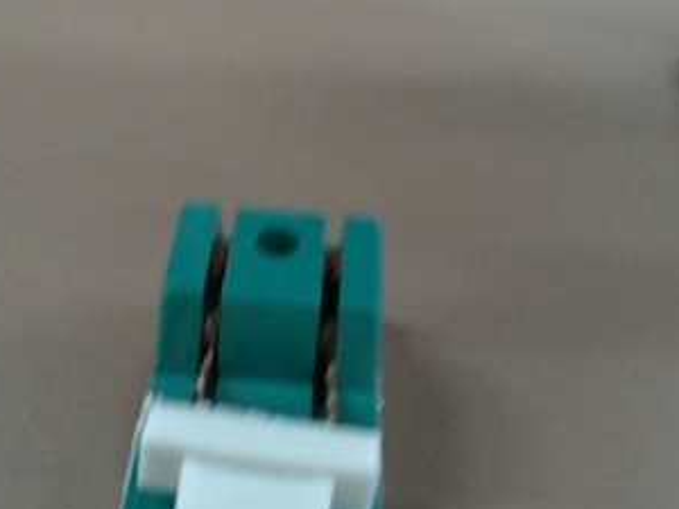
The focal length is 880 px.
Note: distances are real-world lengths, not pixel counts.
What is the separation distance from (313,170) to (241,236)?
106 millimetres

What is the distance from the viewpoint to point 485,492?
191 millimetres

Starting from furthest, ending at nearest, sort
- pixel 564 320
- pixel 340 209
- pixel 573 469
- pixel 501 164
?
pixel 501 164 → pixel 340 209 → pixel 564 320 → pixel 573 469

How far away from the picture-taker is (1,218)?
0.246 meters

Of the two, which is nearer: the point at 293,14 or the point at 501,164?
the point at 501,164

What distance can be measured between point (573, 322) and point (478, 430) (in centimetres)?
4.9

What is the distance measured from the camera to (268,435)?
0.140 m

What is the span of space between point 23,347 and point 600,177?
0.608ft

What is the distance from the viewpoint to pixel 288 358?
0.537ft

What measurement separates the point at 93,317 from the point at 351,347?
8.6cm

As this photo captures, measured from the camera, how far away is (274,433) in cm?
14.0

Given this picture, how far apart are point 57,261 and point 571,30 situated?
23.4 cm

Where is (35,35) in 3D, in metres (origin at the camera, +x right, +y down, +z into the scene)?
(-0.113, -0.081, 0.326)

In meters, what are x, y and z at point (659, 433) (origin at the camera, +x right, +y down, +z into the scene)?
(0.076, 0.043, 0.209)

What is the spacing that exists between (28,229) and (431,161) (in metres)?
0.127

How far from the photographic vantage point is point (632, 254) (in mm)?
260

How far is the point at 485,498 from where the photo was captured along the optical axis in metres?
0.190

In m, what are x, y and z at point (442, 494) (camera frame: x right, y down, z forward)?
(0.022, 0.052, 0.189)

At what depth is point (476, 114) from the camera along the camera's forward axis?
12.26 inches

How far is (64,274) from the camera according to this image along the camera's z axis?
0.231 metres

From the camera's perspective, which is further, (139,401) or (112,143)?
(112,143)

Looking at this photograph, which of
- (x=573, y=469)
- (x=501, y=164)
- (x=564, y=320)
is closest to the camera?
(x=573, y=469)

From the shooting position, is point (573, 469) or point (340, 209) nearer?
point (573, 469)
